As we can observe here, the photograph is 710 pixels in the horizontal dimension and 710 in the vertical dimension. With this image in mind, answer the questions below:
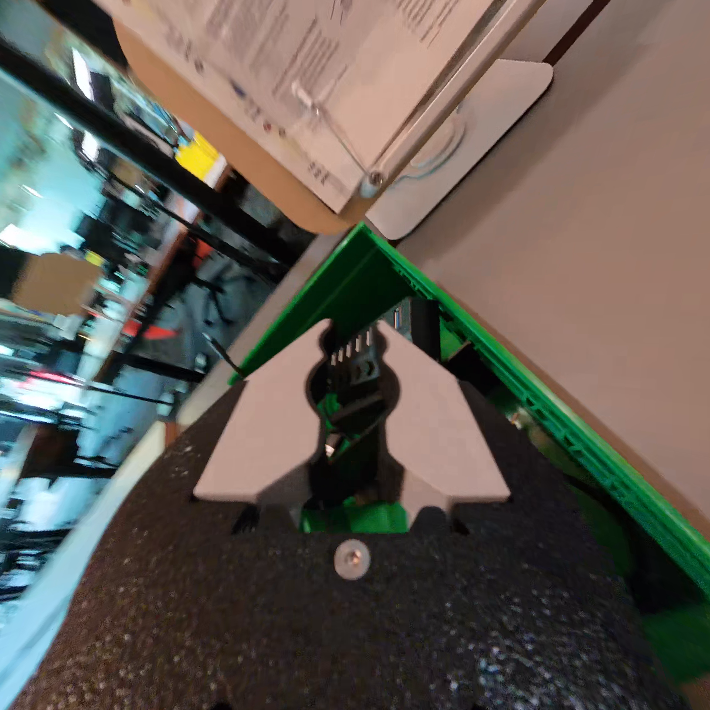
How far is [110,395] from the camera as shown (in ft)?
13.934

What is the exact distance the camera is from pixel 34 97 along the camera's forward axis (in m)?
0.434

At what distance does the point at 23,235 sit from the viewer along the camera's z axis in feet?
12.895

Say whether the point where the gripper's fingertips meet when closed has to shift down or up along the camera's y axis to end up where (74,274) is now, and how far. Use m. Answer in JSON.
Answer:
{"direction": "up", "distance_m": 0.357}

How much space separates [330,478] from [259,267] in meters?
1.703

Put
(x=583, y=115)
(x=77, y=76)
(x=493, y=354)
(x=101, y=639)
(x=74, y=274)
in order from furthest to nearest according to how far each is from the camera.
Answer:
1. (x=74, y=274)
2. (x=77, y=76)
3. (x=583, y=115)
4. (x=493, y=354)
5. (x=101, y=639)

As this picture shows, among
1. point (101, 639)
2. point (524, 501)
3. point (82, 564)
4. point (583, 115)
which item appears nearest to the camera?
point (101, 639)

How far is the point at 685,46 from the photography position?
0.748ft

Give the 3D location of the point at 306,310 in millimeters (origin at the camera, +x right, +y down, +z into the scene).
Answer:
(-47, -43, 290)

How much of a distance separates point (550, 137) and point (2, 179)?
20.504ft

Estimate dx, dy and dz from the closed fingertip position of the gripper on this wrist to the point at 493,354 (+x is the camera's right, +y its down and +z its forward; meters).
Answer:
(0.072, 0.014, 0.004)

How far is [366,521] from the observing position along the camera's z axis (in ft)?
0.885

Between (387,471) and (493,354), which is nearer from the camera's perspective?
(387,471)

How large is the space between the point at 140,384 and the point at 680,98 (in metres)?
4.405

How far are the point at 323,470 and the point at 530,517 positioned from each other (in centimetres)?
20.1

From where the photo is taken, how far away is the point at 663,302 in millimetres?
188

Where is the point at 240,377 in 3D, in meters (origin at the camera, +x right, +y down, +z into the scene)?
(-0.120, 0.023, 0.312)

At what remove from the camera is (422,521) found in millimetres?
58

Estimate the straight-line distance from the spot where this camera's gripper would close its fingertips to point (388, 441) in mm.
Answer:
86

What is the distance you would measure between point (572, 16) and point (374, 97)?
0.861 ft

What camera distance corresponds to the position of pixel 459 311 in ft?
0.539

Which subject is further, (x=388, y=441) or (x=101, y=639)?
(x=388, y=441)

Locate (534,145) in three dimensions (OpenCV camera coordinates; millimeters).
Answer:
(173, -202, 287)

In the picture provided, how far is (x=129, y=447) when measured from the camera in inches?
118.34

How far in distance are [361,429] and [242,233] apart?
0.581 meters

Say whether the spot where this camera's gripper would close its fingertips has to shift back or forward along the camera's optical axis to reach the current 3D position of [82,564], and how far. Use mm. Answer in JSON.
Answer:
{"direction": "forward", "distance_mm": 479}

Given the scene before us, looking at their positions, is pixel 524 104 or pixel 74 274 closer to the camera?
pixel 524 104
